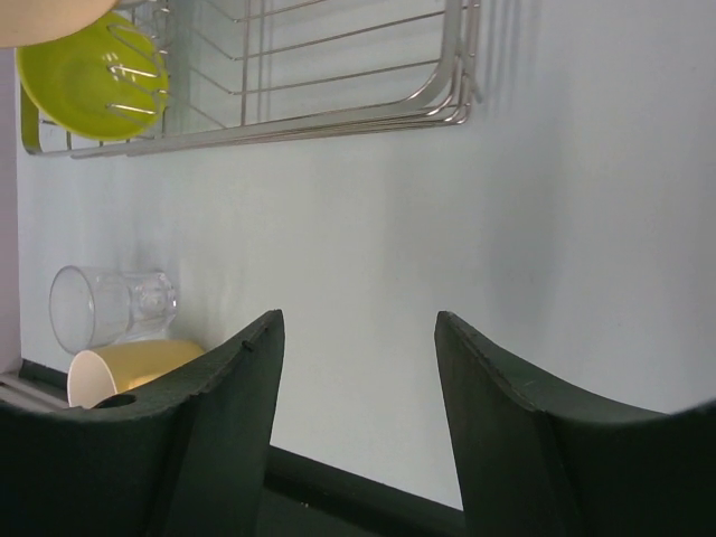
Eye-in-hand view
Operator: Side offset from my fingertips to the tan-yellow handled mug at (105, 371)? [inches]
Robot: Left 8.8 inches.
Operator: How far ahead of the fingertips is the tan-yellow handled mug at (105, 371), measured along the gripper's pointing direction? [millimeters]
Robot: 89 millimeters.
